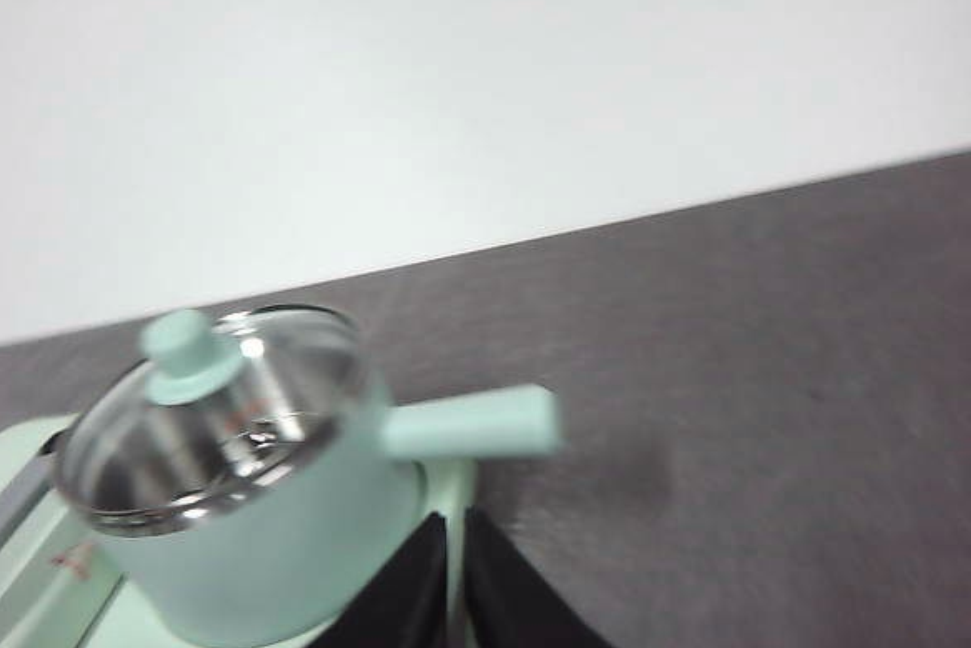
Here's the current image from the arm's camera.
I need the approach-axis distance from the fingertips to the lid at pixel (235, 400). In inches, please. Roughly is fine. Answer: 8 inches.
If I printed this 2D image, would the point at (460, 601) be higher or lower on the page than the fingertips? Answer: Lower.
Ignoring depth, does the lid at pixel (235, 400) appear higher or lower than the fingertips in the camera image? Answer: Higher.
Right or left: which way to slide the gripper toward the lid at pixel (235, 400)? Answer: Left.
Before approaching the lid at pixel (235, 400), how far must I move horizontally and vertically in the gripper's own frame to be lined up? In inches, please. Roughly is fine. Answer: 4 inches to the left; 3 inches down.
